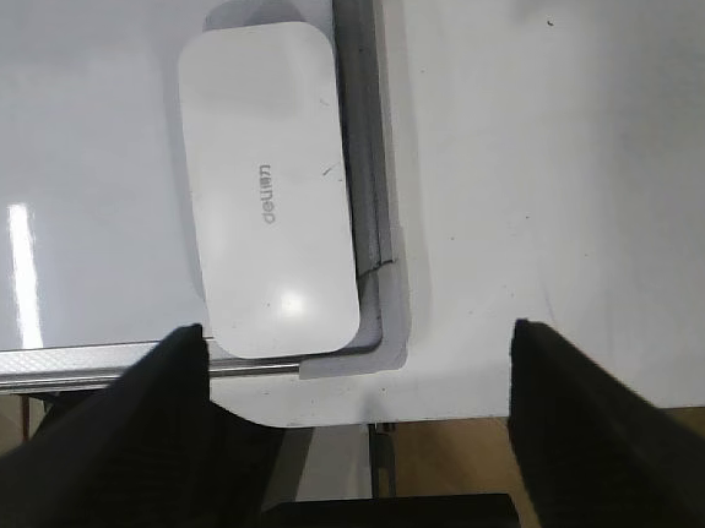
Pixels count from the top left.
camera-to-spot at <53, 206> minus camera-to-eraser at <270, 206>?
around 1.6 inches

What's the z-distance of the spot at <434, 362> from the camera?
around 11.1 inches

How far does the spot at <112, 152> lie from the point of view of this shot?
around 10.5 inches

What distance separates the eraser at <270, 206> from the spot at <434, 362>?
around 4.3 inches

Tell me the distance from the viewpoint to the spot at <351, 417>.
around 11.4 inches

